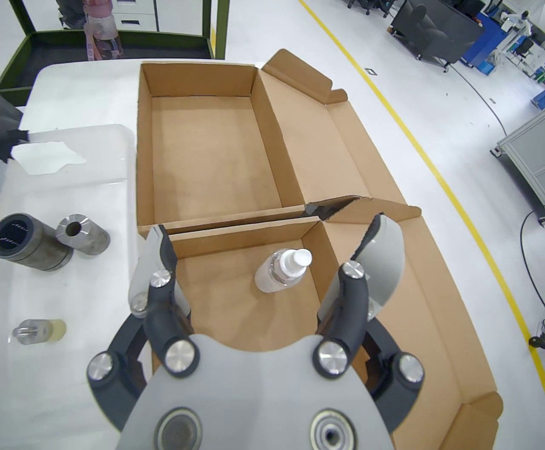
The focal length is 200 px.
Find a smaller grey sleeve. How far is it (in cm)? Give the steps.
Position in the image: (83, 236)
Edges: (61, 221), (103, 251)
Span in the image = √((103 - 61)² + (251 - 221)²) = 52 px
Real span ≈ 5.9 cm
Distance from the camera = focal length × real span / span in the image = 200 × 5.9 / 52 = 22.7 cm
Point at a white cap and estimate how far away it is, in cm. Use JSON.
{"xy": [297, 261], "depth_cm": 17.1}
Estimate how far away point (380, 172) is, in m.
0.430
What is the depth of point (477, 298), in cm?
111.0
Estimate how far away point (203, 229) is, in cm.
25.1
